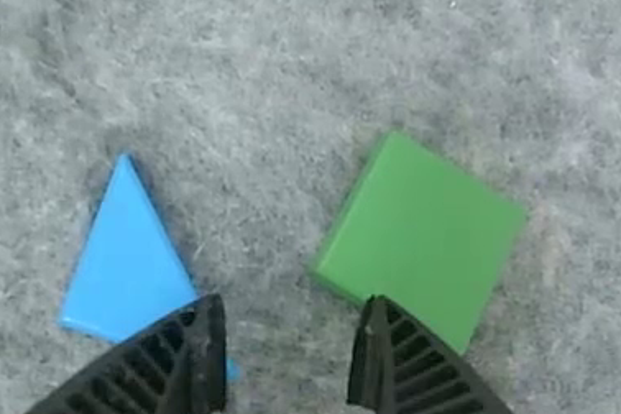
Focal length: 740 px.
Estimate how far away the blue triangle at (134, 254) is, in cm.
14.1
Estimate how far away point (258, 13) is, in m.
0.163
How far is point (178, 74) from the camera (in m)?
0.156
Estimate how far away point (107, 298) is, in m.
0.138
